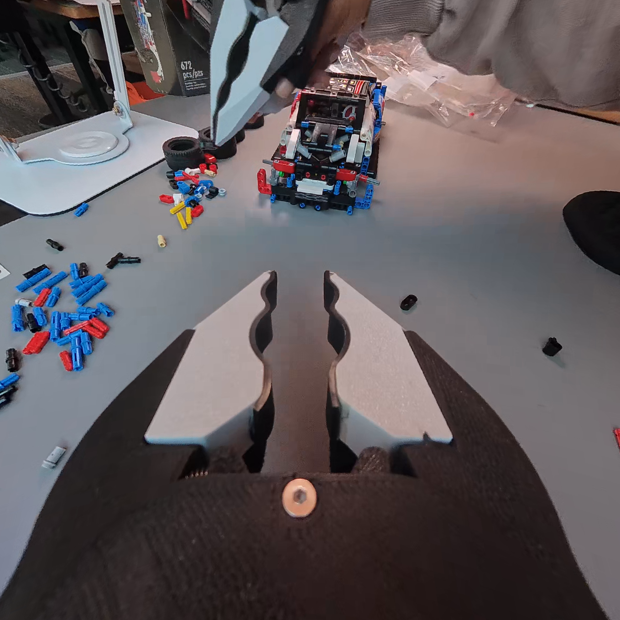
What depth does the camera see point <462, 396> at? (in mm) 75 mm
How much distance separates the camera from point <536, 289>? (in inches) 9.6 in
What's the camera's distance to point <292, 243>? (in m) 0.261 m
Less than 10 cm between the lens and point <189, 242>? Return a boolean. False
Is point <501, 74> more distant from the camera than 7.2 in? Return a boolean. True
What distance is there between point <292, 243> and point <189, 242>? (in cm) 9.3 cm
